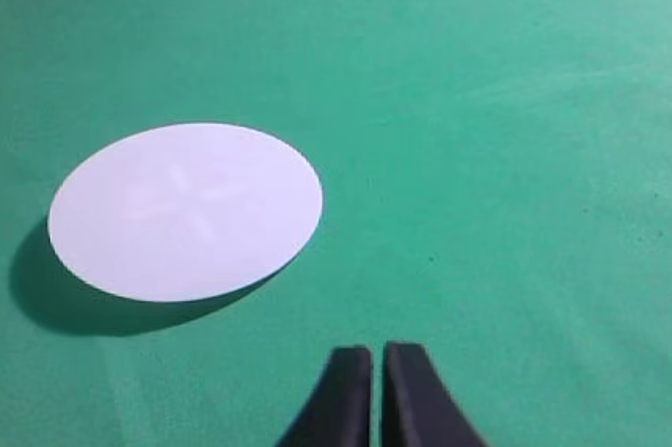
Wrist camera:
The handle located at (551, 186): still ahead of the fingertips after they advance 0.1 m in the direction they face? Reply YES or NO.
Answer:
No handle in view, so I can't say.
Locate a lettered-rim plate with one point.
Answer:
I can't find the lettered-rim plate in this picture.
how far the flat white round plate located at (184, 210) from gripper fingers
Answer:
Approximately 0.237 m.
